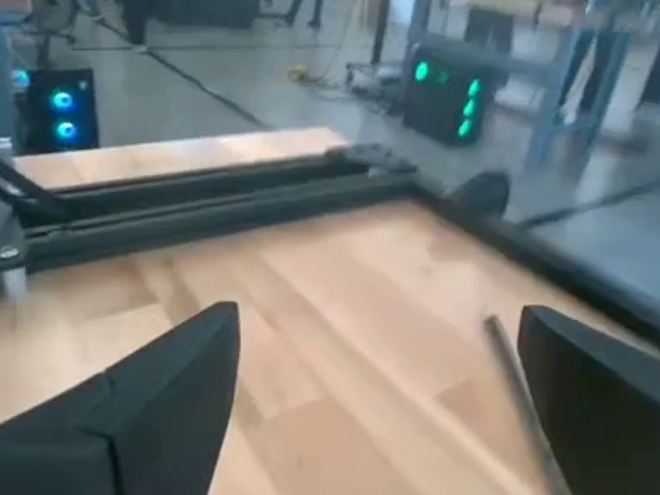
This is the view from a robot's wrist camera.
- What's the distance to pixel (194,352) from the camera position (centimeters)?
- 8.1 cm.
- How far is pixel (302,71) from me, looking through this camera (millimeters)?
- 4236 mm.
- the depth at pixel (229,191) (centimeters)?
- 42.9 cm.
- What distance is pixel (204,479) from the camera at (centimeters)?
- 8.5 cm.
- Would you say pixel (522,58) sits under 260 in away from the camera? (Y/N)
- Y.
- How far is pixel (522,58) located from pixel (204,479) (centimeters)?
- 318.8 cm.
